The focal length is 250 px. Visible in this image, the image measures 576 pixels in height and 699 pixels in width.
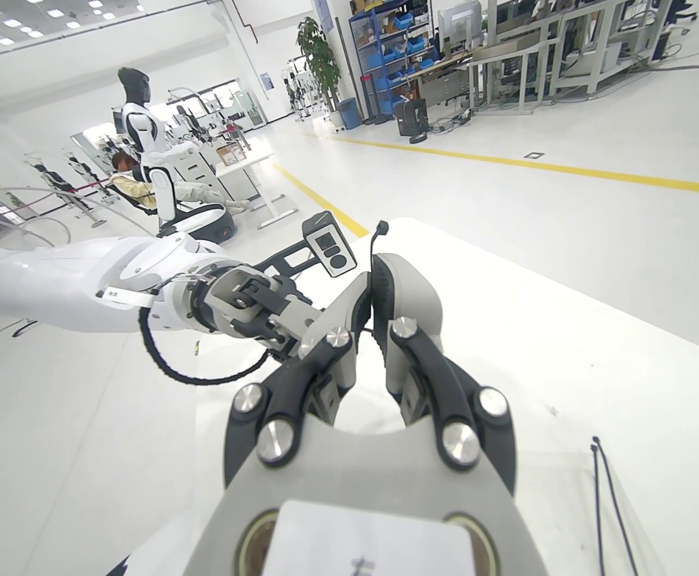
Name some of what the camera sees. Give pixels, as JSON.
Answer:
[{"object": "thin black zip tie", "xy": [382, 228]}]

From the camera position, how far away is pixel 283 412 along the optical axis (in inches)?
2.49

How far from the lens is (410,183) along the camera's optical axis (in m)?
2.455

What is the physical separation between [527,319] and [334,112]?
5813 mm

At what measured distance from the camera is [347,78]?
14.521 ft

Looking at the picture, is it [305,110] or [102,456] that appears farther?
[305,110]

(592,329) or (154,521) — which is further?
(154,521)

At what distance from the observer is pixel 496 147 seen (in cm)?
247.9

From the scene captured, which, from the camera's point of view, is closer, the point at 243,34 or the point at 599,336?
the point at 599,336

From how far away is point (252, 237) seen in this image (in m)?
2.500

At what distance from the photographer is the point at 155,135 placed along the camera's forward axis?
2085 millimetres

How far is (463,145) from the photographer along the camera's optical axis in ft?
9.058

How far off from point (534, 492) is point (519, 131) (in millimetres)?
3244

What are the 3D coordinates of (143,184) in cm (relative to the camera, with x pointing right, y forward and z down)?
(-244.6, 262.2, -91.5)

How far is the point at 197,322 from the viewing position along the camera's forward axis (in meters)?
0.222

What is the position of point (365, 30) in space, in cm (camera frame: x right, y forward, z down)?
(-8.7, 389.4, -383.0)

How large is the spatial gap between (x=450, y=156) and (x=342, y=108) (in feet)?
10.213

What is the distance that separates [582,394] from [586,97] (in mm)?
3810
